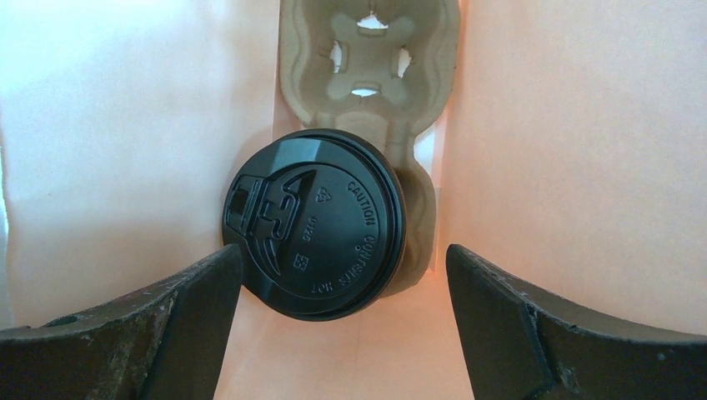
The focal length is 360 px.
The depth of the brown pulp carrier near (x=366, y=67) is 23 cm.
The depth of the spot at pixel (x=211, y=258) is 12 cm.
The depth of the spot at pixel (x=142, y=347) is 8 cm.
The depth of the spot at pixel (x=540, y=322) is 8 cm.
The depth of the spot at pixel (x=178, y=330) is 9 cm.
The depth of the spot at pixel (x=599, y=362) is 6 cm.
